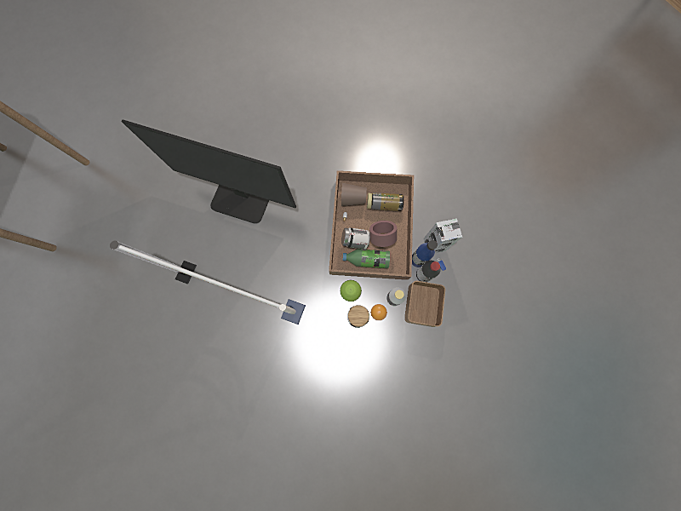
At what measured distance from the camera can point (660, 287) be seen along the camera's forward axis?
1.272m

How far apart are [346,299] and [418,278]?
29.0 centimetres

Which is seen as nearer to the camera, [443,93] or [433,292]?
[433,292]

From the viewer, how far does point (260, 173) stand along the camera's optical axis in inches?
40.80

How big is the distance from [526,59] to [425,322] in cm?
126.0

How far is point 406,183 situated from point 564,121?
740 millimetres

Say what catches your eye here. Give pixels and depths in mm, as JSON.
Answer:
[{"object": "bin", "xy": [425, 304], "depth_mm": 1272}, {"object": "monitor", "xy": [221, 173], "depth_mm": 1153}, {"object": "jar", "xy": [357, 316], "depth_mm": 1154}, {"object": "bottle", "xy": [396, 296], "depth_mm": 1152}]

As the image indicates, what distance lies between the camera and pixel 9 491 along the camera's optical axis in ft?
3.802

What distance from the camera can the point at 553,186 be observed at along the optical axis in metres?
1.371

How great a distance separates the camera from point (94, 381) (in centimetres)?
123.5

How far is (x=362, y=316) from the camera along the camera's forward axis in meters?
1.153

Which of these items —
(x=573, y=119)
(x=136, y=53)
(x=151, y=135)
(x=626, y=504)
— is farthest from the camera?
(x=136, y=53)

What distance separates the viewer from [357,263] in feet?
4.124

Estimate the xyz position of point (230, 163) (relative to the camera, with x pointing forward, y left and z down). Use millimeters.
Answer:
(1045, 340, -282)

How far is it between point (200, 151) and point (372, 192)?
65.9 centimetres

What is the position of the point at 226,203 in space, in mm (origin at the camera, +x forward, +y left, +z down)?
(1371, 460, -212)

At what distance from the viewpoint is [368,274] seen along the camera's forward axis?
1.245 metres

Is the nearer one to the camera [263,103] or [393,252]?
[393,252]
